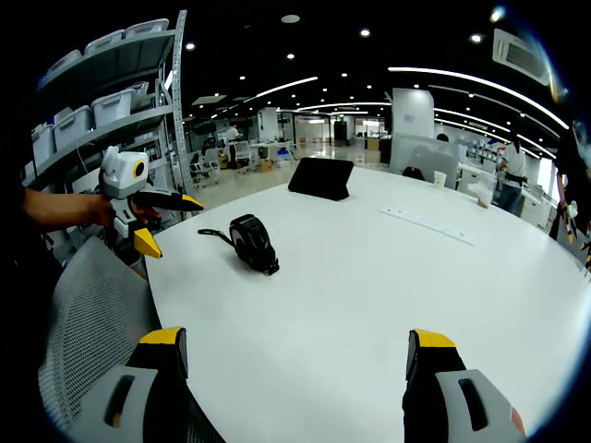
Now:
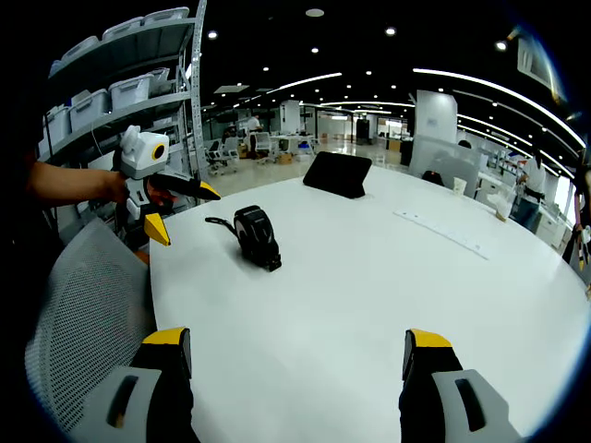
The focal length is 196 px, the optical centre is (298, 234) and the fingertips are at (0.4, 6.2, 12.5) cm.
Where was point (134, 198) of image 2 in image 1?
[121, 217]
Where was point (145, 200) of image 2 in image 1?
[132, 218]
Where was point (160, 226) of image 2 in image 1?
[150, 241]
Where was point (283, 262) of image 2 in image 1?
[280, 266]
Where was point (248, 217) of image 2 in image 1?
[245, 225]
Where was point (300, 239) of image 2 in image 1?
[294, 243]
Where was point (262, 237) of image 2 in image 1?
[260, 244]
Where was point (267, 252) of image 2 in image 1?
[264, 257]
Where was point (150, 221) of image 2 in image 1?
[141, 236]
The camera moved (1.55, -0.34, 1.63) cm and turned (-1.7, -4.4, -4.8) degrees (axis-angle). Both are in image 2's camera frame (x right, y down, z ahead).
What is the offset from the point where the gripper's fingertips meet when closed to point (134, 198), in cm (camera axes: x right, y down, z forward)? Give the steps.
Match in image 1: (121, 217)
Lens distortion: too large to triangulate
Depth ≈ 19.1 cm
Right of the camera ≈ -22.0 cm
Down from the camera ≈ -4.8 cm
From the fingertips = (right, down, depth) − fingertips = (-22.0, -4.8, 19.1) − (0.4, 6.2, 12.5) = (-22.4, -11.0, 6.6) cm
Would the fingertips close on that exact spot? no
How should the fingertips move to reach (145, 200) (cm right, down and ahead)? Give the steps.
Match in image 1: (132, 218)
Lens distortion: too large to triangulate
Depth ≈ 20.2 cm
Right of the camera ≈ -20.6 cm
Down from the camera ≈ -4.6 cm
From the fingertips = (right, down, depth) − fingertips = (-20.6, -4.6, 20.2) − (0.4, 6.2, 12.5) = (-21.0, -10.8, 7.7) cm
Would the fingertips close on that exact spot? no
